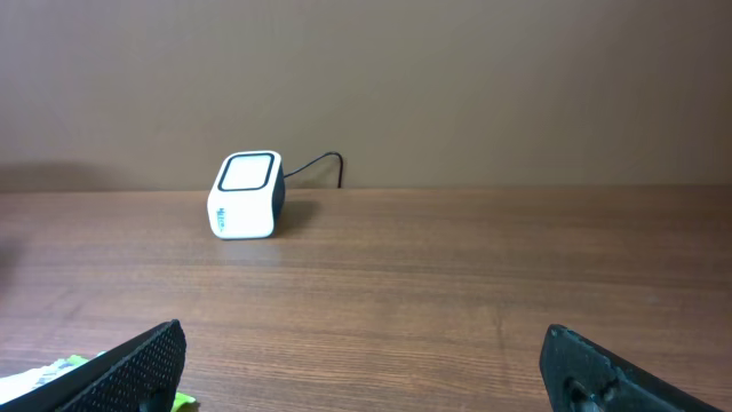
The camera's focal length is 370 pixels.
The depth at pixel (x=645, y=62) is 49.8 centimeters.
The z-distance from the camera to pixel (x=41, y=101) is 64.6 centimeters.
From the camera's viewpoint, the farther of pixel (x=355, y=71) and pixel (x=451, y=272) is pixel (x=355, y=71).
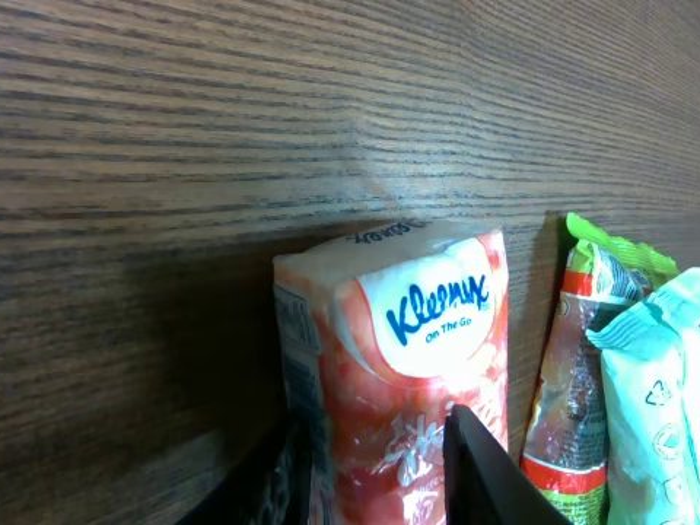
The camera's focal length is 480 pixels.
The depth at pixel (x=671, y=257) is 26.8 centimeters.
The z-distance from the camera to pixel (x=209, y=394) is 9.9 centimeters.
From the camera's viewpoint, the farther of pixel (x=416, y=48) and pixel (x=397, y=436) is pixel (x=416, y=48).
